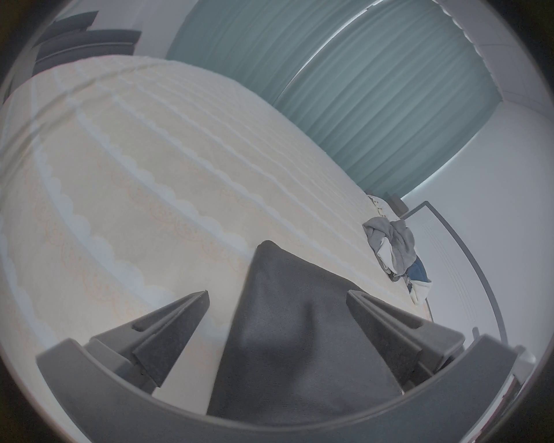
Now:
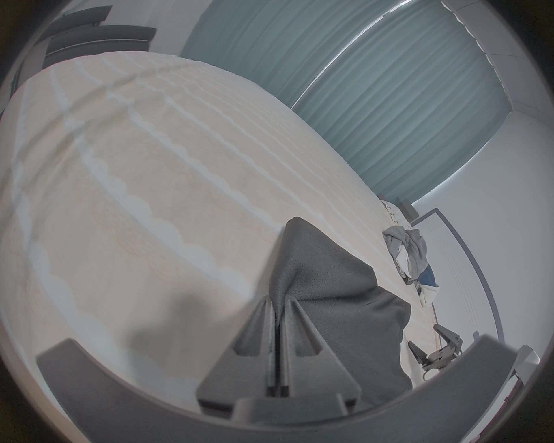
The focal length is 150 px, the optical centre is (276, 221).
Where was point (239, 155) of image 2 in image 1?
[165, 138]
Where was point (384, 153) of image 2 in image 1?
[370, 147]
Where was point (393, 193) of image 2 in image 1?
[381, 188]
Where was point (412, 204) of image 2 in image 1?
[401, 198]
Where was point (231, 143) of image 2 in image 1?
[162, 128]
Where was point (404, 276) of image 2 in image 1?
[389, 272]
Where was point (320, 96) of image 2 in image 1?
[303, 91]
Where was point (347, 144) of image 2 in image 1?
[333, 138]
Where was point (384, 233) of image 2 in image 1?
[365, 225]
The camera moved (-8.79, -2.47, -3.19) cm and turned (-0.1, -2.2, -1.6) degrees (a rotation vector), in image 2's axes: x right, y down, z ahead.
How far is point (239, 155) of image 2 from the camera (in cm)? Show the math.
Match in image 1: (165, 138)
Lens distortion: too large to triangulate
Depth ≈ 19.4 cm
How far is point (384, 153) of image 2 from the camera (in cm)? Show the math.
Match in image 1: (370, 147)
Lens distortion: too large to triangulate
Depth ≈ 123.0 cm
